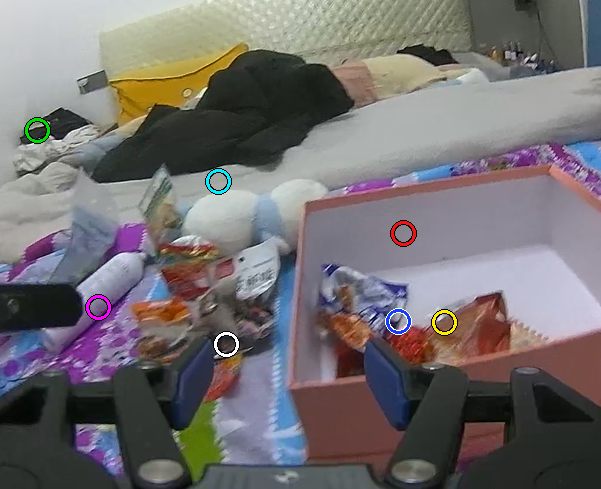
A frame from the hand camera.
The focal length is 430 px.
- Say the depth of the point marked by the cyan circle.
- 87.5 cm
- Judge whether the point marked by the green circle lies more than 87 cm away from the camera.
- Yes
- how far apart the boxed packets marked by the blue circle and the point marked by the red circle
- 12.6 cm
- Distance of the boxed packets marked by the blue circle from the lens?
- 47.3 cm
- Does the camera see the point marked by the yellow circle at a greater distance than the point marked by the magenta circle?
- No
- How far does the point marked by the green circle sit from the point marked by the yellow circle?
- 205.4 cm
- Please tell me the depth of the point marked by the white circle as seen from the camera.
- 49.5 cm
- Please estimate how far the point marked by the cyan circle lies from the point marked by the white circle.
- 46.0 cm
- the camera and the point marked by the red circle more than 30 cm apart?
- Yes
